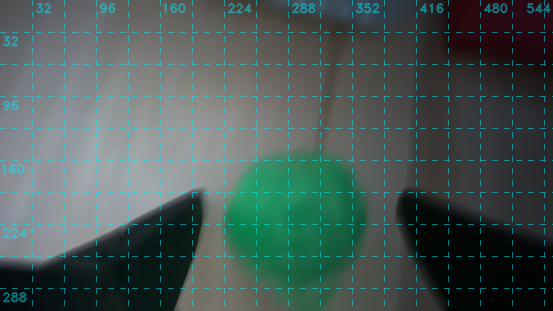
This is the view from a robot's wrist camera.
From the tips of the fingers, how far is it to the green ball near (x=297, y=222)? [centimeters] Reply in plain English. The Euclidean distance from the gripper fingertips to the green ball near (x=297, y=222) is 1.6 cm.
